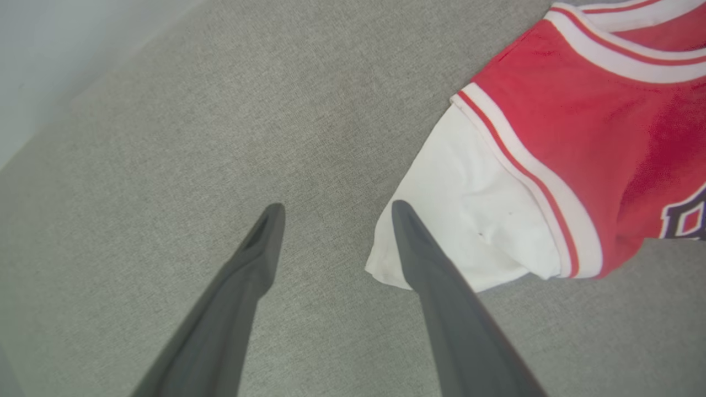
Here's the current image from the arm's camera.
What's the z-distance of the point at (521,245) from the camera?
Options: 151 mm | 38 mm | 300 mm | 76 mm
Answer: 151 mm
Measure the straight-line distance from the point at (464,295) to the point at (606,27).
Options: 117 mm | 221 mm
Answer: 221 mm
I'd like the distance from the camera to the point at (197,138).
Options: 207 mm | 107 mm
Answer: 207 mm
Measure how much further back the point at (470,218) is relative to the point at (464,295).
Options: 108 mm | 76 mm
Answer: 108 mm
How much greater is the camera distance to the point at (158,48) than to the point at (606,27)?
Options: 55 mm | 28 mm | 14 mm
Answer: 55 mm
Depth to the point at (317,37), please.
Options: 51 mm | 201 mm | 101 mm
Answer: 201 mm
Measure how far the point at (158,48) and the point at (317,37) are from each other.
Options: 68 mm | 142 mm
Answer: 142 mm
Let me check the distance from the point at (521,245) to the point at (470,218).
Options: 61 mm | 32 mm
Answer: 32 mm
